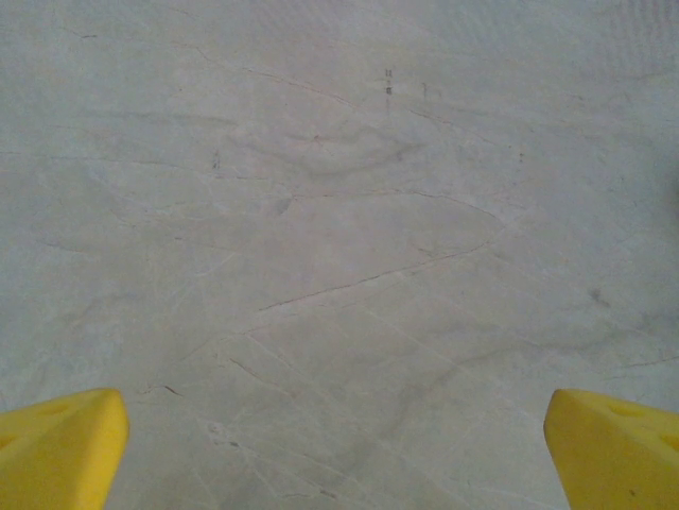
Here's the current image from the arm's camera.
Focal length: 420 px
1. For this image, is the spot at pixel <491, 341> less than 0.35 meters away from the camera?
Yes
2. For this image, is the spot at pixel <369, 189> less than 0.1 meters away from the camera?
No
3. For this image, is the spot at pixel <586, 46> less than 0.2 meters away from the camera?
No
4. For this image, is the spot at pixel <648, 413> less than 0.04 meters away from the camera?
No
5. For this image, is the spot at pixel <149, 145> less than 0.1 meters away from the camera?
No
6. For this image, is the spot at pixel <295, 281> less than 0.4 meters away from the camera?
Yes
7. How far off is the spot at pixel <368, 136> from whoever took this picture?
0.221 meters
